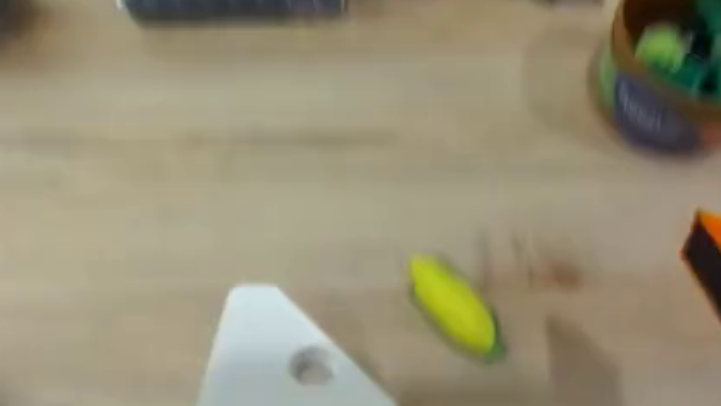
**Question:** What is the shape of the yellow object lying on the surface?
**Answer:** It is elongated, with rounded sides and narrowing ends.

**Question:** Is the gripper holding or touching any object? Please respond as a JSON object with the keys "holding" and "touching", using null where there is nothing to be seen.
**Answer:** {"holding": null, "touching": null}

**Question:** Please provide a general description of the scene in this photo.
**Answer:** The photo is a blurry view of a light wooden surface with a few items on it, including a yellow and green object that resembles a toy vegetable. A round container holding green items is at the upper right, and a dark object is partly visible at the top edge. A white piece with a hole extends into view from the bottom, and an orange and black item appears at the right edge.

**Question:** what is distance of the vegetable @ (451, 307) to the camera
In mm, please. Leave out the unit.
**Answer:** 437

